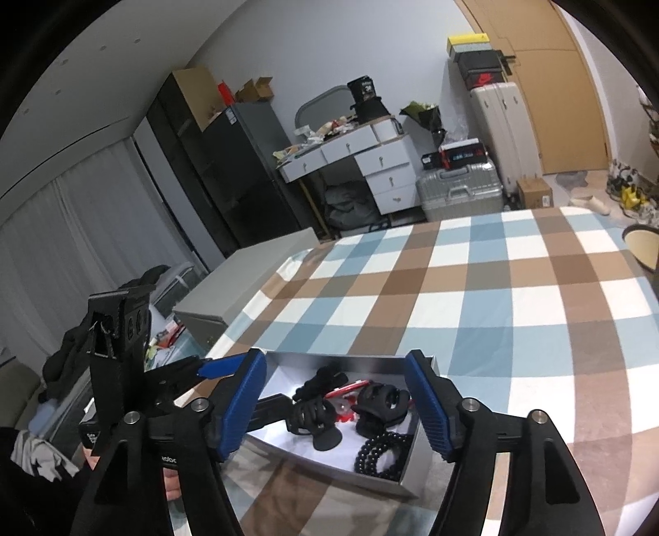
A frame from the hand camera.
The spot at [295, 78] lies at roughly 1.6m from the camera.
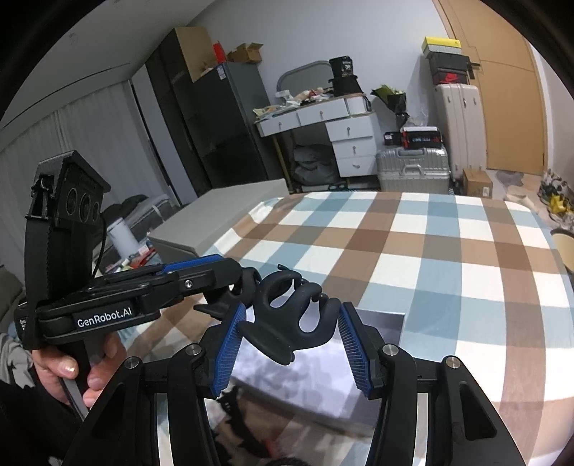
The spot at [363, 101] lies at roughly 1.3m from the camera.
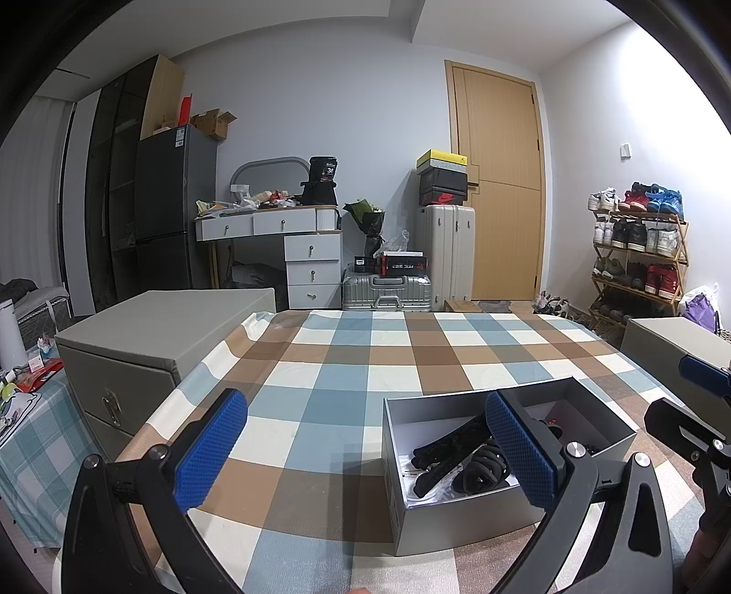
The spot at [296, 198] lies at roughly 1.7m from the camera.
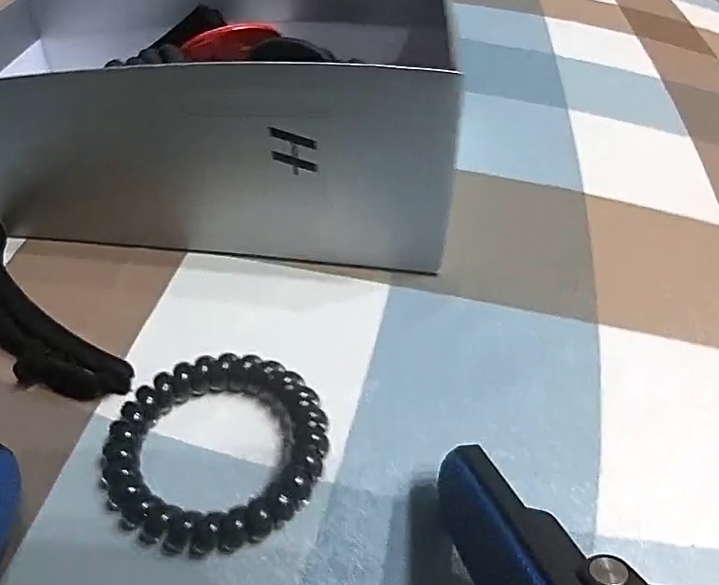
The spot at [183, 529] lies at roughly 0.1m from the camera.
